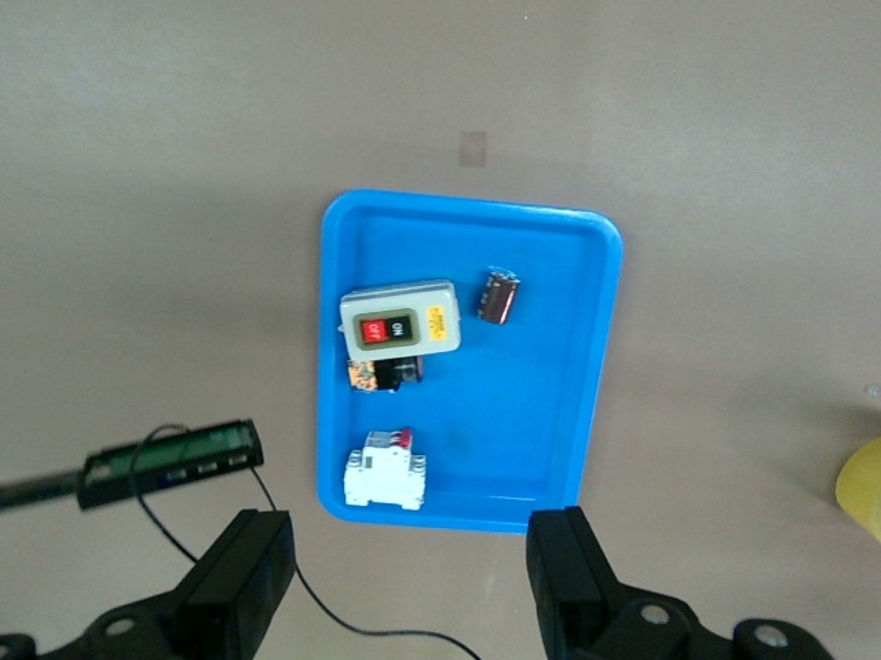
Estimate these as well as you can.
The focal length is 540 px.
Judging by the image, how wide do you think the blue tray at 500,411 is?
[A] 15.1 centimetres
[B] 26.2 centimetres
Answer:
[B]
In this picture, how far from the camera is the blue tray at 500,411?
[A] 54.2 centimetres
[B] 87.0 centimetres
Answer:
[A]
